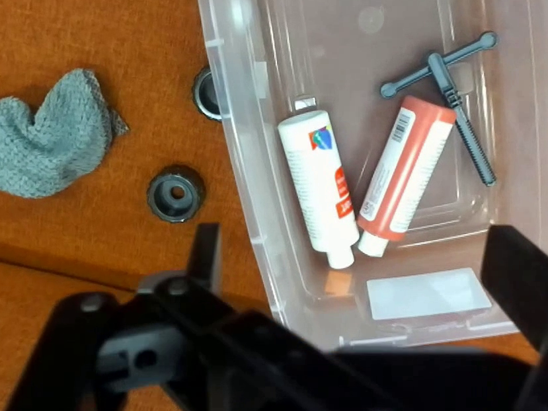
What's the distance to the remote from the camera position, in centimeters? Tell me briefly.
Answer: I can't tell, because I don't see any remote.
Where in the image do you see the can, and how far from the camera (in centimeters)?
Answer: I can't see the can here.
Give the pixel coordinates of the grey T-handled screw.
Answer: [460, 107]
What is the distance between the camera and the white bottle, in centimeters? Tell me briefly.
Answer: That's 48.9 cm.
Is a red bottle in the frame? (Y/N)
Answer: Y.
